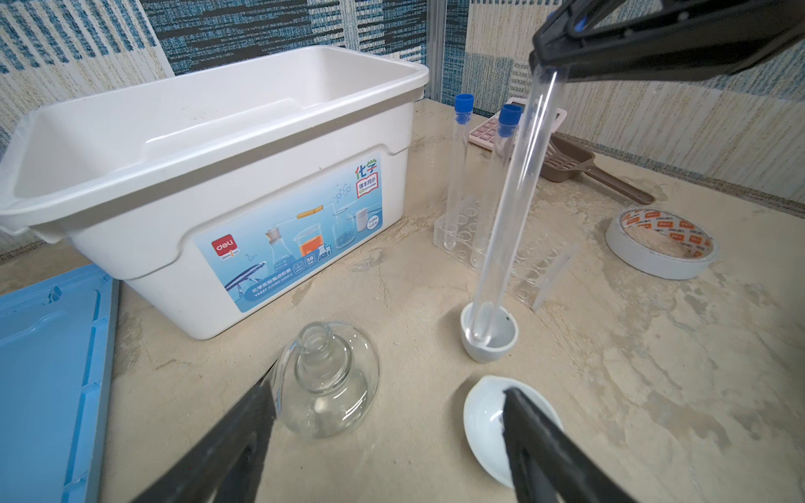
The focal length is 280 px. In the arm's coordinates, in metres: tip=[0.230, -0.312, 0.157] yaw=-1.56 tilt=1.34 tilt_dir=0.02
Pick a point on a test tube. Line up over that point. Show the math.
Test tube: pixel (549, 79)
Going straight down, the gripper lands: below the picture
Error right in the picture ~ 0.080 m
Error up in the picture ~ 0.103 m
Picture right, in the arm's axes = (cos(yaw), sin(yaw)) = (cos(-1.56), sin(-1.56)) = (0.011, -1.000)
Picture up, in the arm's axes = (-sin(yaw), cos(yaw)) = (1.000, 0.011)
Move = error right * picture right + error up * picture up = 0.080 * (0.011, -1.000) + 0.103 * (1.000, 0.011) = (0.104, -0.079) m
Target = tip + move = (0.230, -0.312) + (0.104, -0.079) = (0.334, -0.391) m
Length of the move = sqrt(0.104**2 + (-0.079)**2) = 0.131 m
Already lined up (within 0.02 m)? 0.131 >= 0.02, so no
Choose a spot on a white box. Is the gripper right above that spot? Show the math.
White box: pixel (135, 170)
Going straight down, the gripper lands: below the picture
Error right in the picture ~ -0.140 m
Error up in the picture ~ 0.112 m
Picture right, in the arm's axes = (cos(yaw), sin(yaw)) = (cos(-1.56), sin(-1.56)) = (0.011, -1.000)
Picture up, in the arm's axes = (-sin(yaw), cos(yaw)) = (1.000, 0.011)
Move = error right * picture right + error up * picture up = -0.140 * (0.011, -1.000) + 0.112 * (1.000, 0.011) = (0.110, 0.141) m
Target = tip + move = (0.230, -0.312) + (0.110, 0.141) = (0.340, -0.171) m
Length of the move = sqrt(0.110**2 + 0.141**2) = 0.179 m
Lined up (within 0.02 m)? 0.179 >= 0.02, so no
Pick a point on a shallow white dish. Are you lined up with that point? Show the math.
Shallow white dish: pixel (484, 400)
Going straight down, the gripper lands: below the picture
Error right in the picture ~ 0.068 m
Error up in the picture ~ 0.050 m
Picture right, in the arm's axes = (cos(yaw), sin(yaw)) = (cos(-1.56), sin(-1.56)) = (0.011, -1.000)
Picture up, in the arm's axes = (-sin(yaw), cos(yaw)) = (1.000, 0.011)
Move = error right * picture right + error up * picture up = 0.068 * (0.011, -1.000) + 0.050 * (1.000, 0.011) = (0.051, -0.067) m
Target = tip + move = (0.230, -0.312) + (0.051, -0.067) = (0.281, -0.379) m
Length of the move = sqrt(0.051**2 + (-0.067)**2) = 0.084 m
Lined up (within 0.02 m)? 0.084 >= 0.02, so no
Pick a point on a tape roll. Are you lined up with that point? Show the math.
Tape roll: pixel (663, 266)
Going straight down, the gripper lands: below the picture
Error right in the picture ~ 0.284 m
Error up in the picture ~ 0.165 m
Picture right, in the arm's axes = (cos(yaw), sin(yaw)) = (cos(-1.56), sin(-1.56)) = (0.011, -1.000)
Picture up, in the arm's axes = (-sin(yaw), cos(yaw)) = (1.000, 0.011)
Move = error right * picture right + error up * picture up = 0.284 * (0.011, -1.000) + 0.165 * (1.000, 0.011) = (0.168, -0.282) m
Target = tip + move = (0.230, -0.312) + (0.168, -0.282) = (0.398, -0.594) m
Length of the move = sqrt(0.168**2 + (-0.282)**2) = 0.328 m
Lined up (within 0.02 m)? 0.328 >= 0.02, so no
